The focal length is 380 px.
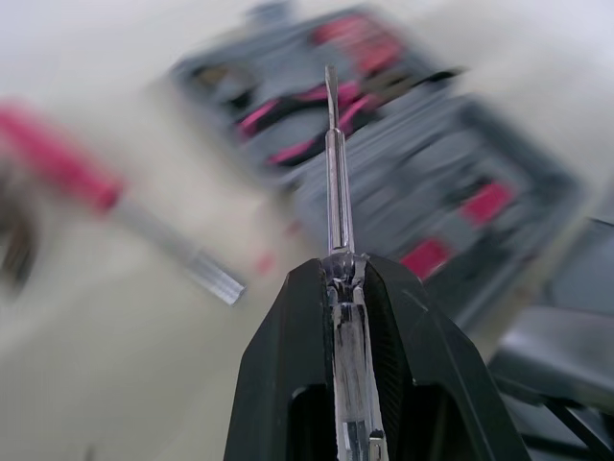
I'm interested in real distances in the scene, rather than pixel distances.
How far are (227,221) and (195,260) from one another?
2.7cm

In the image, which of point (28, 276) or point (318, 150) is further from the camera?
point (318, 150)

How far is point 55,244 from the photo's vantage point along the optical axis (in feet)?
0.575

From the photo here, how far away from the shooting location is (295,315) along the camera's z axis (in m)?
0.072

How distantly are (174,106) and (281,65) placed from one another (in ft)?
0.255

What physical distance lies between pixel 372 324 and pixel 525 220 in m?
0.206

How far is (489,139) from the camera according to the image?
0.278 m

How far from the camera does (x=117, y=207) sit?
19.0 cm

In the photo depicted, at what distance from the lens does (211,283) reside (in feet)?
0.605

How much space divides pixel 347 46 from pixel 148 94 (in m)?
0.150

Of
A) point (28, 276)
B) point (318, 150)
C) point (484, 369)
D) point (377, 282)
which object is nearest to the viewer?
point (484, 369)

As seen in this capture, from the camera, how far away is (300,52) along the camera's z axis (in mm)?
265

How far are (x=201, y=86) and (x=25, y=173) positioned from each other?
0.107 metres

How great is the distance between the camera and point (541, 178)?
27.2 cm

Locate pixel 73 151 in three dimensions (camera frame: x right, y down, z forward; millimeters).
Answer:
(-118, -40, 185)

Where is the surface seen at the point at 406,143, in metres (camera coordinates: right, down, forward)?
(0.063, -0.057, 0.245)

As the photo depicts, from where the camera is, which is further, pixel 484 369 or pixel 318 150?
pixel 318 150

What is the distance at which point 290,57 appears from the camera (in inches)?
10.20

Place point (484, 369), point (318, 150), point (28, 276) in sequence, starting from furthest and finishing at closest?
point (318, 150) > point (28, 276) > point (484, 369)

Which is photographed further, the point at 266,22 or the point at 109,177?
the point at 266,22

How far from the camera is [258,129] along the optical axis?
0.222m

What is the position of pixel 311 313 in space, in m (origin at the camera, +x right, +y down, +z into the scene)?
(0.000, 0.016, 0.072)

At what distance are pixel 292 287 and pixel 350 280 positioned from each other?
0.76 inches
